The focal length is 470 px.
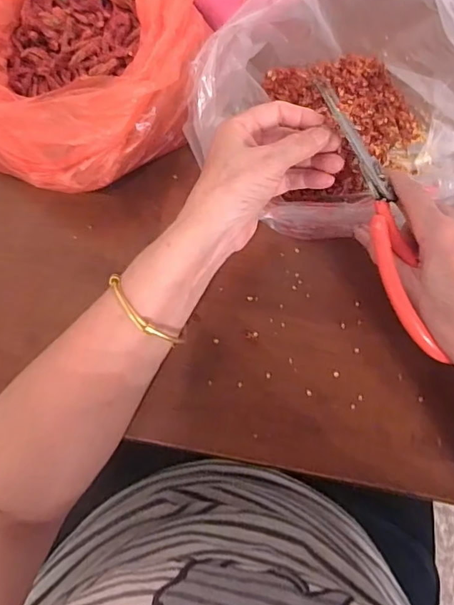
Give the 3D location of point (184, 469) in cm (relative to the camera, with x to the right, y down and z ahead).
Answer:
(-3.8, 14.2, 50.6)

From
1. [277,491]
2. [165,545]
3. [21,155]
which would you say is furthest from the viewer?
[277,491]

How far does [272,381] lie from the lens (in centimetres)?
37.3

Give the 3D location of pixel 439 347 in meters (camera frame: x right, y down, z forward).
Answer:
(0.124, 0.021, 0.287)

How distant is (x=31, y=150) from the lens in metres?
0.333

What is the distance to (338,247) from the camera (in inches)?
15.43

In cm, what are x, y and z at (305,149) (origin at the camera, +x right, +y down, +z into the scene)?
(5.6, -10.8, 31.3)

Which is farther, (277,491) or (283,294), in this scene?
(277,491)

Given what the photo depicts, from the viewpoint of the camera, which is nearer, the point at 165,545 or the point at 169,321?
the point at 169,321

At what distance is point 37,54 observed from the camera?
40.1cm

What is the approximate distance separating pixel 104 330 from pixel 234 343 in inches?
4.32

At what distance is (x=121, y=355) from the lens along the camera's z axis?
1.013ft

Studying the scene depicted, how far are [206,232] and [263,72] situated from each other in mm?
220

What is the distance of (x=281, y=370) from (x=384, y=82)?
27.2 cm

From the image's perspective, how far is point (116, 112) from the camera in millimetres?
310

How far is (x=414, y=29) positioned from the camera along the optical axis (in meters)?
0.357

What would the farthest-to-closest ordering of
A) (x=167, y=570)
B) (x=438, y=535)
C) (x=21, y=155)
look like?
(x=438, y=535) → (x=21, y=155) → (x=167, y=570)

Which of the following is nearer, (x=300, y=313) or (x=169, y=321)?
(x=169, y=321)

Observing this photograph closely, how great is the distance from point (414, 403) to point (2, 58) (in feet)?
1.434

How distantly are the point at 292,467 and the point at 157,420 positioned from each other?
99mm

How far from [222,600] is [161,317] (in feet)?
0.462

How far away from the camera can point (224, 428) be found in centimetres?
37.1

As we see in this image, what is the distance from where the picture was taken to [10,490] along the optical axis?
306 millimetres
